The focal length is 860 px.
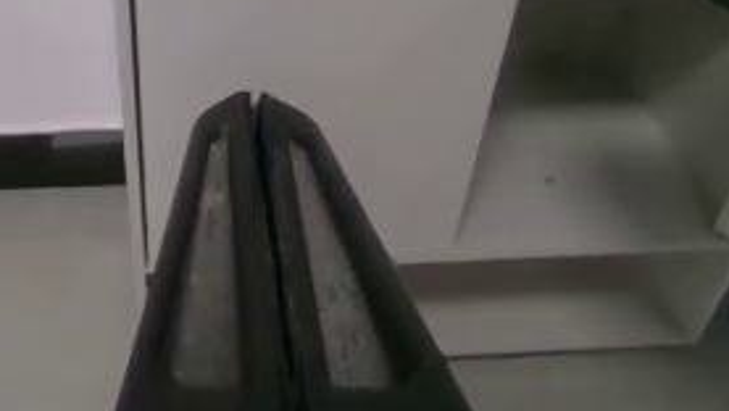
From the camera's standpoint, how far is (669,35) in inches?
32.15

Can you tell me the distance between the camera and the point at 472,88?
23.62 inches

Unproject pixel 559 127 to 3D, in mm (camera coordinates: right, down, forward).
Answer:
(170, -72, 827)

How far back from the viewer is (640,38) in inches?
33.94

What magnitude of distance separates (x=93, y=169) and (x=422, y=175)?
0.392 metres

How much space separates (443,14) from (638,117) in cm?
35.5

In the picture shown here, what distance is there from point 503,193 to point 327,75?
248 mm

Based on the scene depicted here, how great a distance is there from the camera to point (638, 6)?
845 millimetres

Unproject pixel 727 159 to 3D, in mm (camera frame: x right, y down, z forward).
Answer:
(286, -39, 764)

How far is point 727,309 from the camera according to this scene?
914 millimetres

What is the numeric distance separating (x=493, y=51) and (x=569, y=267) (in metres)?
0.364

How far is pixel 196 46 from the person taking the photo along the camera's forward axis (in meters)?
0.525

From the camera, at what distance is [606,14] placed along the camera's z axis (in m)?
0.882

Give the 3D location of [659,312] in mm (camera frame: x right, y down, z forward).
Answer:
(270, 99, 887)

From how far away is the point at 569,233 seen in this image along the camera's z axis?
0.742 metres

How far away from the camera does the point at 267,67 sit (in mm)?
551

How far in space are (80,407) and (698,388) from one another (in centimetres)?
55.4

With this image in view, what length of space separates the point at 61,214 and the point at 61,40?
0.591ft
